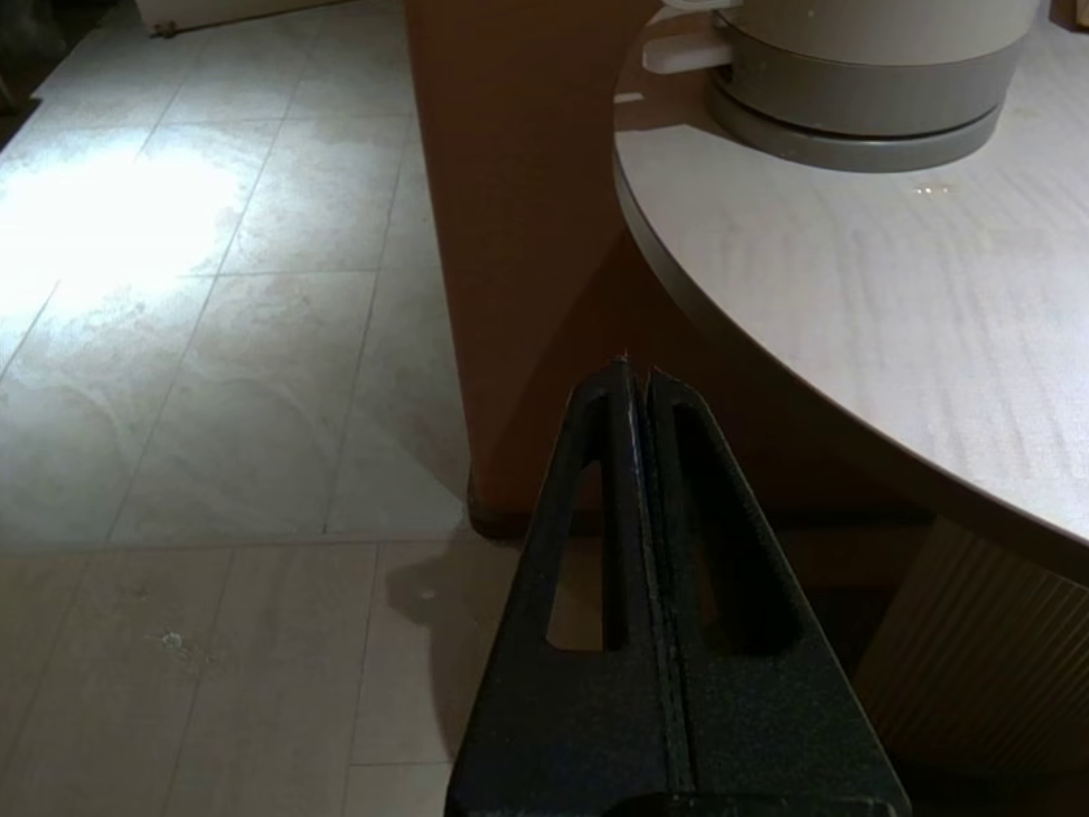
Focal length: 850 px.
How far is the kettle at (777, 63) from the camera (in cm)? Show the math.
Real size: about 15.6 cm
Edges: (645, 63), (1016, 63)
Size in the image = 1016 - 645 = 371 px
Depth = focal length * real size / size in the image = 850 * 15.6 / 371 = 35.7 cm
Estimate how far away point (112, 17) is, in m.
2.111
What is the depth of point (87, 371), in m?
1.294
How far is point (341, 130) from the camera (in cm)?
173.5
